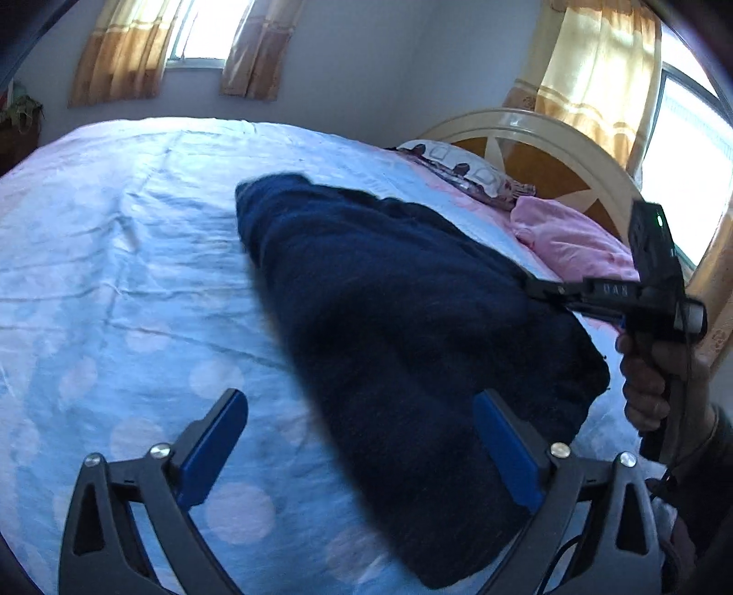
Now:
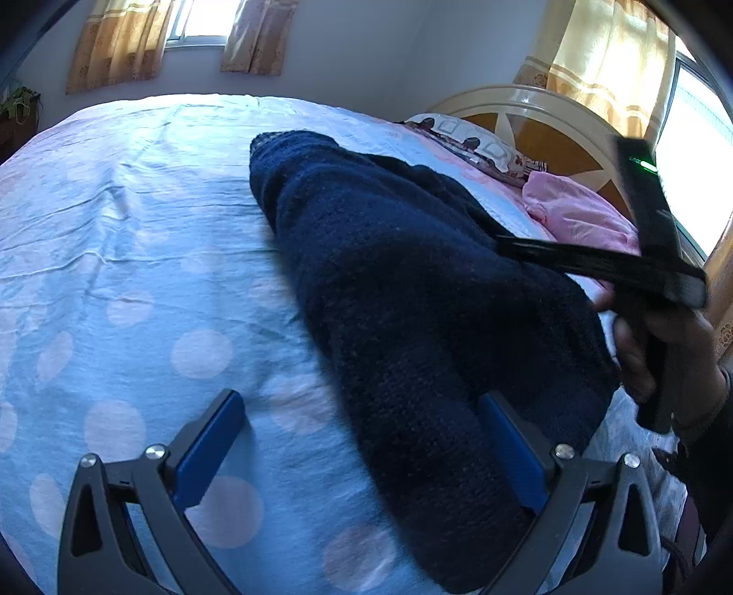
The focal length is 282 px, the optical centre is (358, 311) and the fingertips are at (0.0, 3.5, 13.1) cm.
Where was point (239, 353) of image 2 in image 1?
[250, 381]
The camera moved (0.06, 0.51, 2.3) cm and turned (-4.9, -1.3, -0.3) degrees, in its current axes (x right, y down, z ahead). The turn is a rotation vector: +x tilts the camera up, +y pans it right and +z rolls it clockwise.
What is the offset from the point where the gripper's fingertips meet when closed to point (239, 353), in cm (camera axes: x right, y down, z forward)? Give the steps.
In image 1: (250, 381)
Lens distortion: small
Without the rotation = (250, 381) rotated by (4.9, 1.3, 0.3) degrees = (259, 355)
Shift in x = 259 - 239 = 20 px
Pixels from centre = 259 - 358 = -99 px
Depth = (focal length * move right - pixels from centre * move ahead) / shift = (282 * 0.06 - (-99) * 2.3) / 20 = (16.92 - (-227.7)) / 20 = 244.62 / 20 = 12.2 cm
Right of the camera: about -5.5 cm
Down from the camera: about 1.9 cm
From the fingertips = (right, down, depth) - fingertips = (-5.5, 1.9, 12.2) - (0.0, 3.5, 13.1) = (-5.5, -1.6, -0.9) cm
Would closing now pinch that exact spot? no
